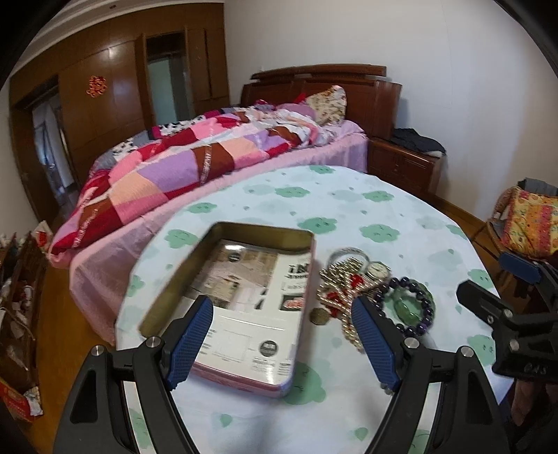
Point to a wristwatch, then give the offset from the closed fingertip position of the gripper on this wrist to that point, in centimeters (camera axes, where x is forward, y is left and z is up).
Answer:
[378,269], offset (13.2, -12.9, -0.4)

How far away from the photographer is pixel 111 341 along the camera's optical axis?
0.666 meters

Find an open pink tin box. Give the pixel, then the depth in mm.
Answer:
(243,307), 242 mm

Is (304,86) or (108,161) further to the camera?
(304,86)

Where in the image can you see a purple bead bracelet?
[411, 307]

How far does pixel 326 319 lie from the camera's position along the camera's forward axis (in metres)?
0.227

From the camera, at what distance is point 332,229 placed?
35.0 cm

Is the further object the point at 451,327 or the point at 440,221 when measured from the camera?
the point at 440,221

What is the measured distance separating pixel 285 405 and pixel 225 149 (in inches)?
39.83

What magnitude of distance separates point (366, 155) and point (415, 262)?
4.521 ft

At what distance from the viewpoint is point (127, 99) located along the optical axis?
1866mm

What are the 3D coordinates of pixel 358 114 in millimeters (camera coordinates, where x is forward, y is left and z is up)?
(1402, -605, 993)

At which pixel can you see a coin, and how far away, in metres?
(319, 316), 0.231 metres

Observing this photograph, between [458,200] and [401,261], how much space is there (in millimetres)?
1645

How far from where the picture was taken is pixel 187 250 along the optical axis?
319mm

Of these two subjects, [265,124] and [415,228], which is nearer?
[415,228]

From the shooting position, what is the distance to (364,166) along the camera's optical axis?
4.759 feet

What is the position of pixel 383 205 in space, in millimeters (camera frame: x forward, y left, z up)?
(393, -205, 70)

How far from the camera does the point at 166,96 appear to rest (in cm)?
275.1

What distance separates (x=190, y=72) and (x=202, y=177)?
2732 millimetres

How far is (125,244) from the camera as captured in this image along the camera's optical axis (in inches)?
25.11
